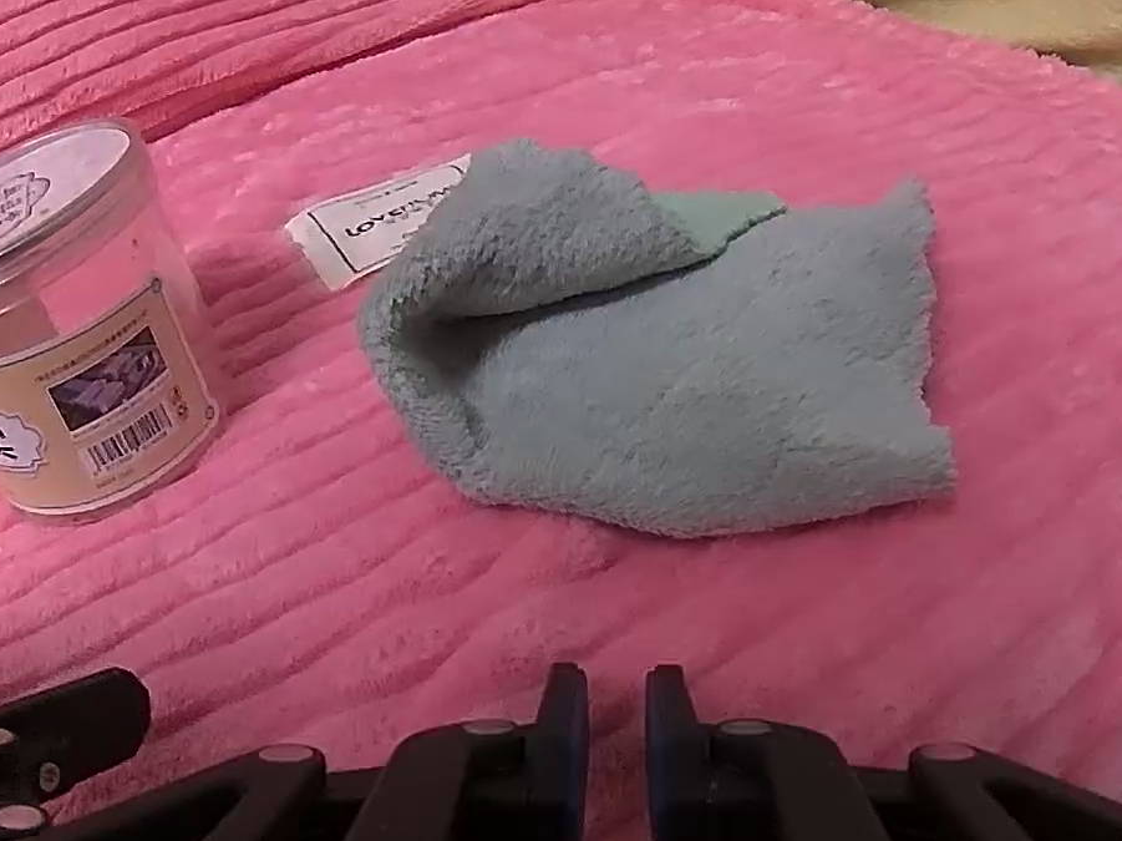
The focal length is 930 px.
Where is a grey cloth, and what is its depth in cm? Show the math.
Location: (578, 343)
Endpoints: (359, 313), (924, 374)
Apparent size = sqrt((924 - 359)**2 + (374 - 313)**2) = 568 px
Physical size ~ 12.7 cm
Distance = focal length * physical size / apparent size = 930 * 12.7 / 568 = 20.8 cm
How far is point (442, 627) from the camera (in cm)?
18.7
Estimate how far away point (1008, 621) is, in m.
0.168
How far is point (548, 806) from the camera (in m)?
0.092
